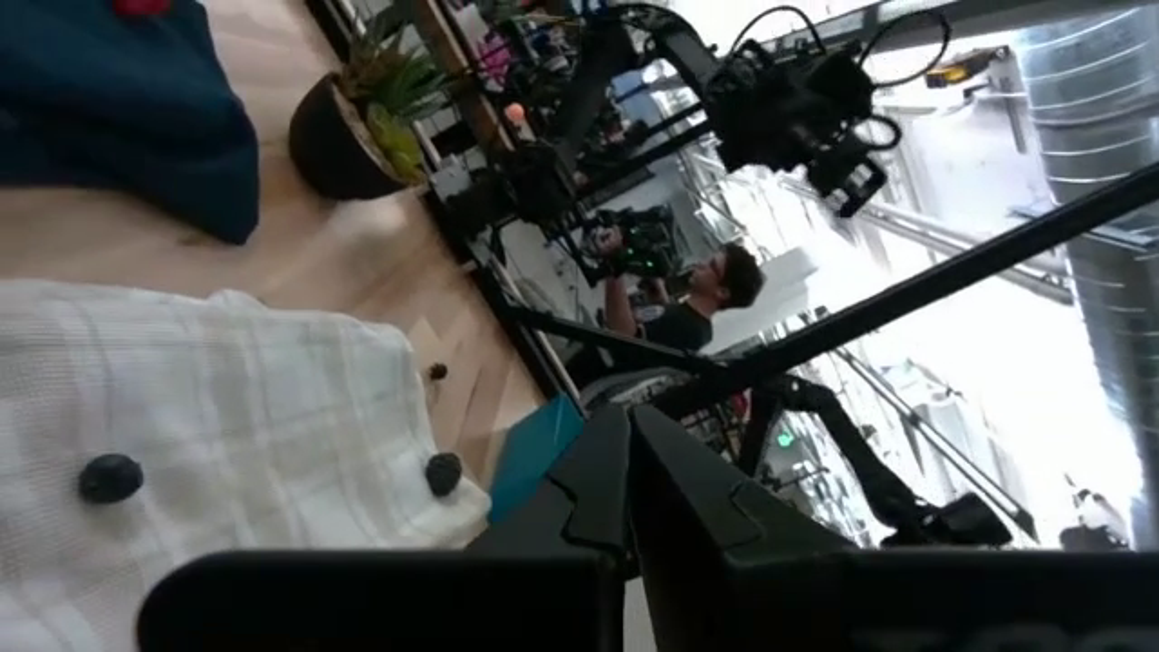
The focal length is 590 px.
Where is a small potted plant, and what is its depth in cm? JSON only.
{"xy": [355, 153], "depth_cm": 44.9}
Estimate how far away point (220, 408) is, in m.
0.234
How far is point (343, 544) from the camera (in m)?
0.282
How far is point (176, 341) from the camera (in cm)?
22.1
